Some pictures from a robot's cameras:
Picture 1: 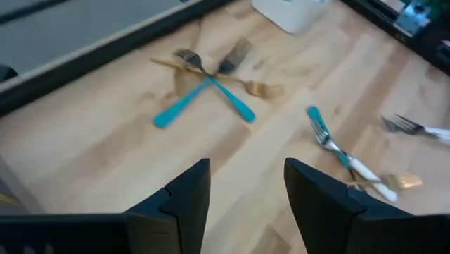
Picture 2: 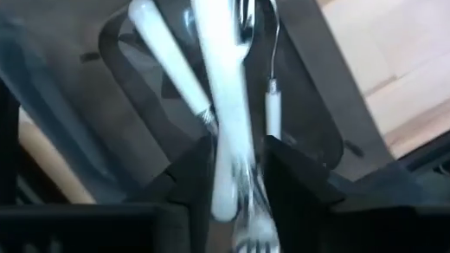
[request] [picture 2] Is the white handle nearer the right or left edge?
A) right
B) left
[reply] B
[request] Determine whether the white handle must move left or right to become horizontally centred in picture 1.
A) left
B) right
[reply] A
